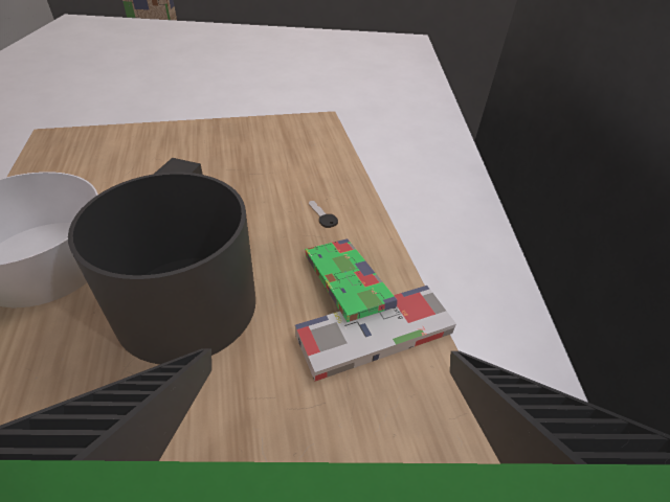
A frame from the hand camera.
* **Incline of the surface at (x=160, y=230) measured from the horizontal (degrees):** 90°
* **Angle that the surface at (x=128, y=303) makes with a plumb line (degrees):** 0°
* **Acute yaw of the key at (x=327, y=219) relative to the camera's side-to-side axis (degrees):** 58°
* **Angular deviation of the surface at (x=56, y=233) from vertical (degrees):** 90°
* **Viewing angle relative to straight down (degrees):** 47°
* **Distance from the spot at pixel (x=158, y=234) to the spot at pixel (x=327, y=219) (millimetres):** 173 millimetres
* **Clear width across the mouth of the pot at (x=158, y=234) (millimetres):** 114 millimetres
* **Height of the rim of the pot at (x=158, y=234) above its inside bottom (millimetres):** 96 millimetres
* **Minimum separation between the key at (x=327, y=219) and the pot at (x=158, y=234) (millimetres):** 104 millimetres
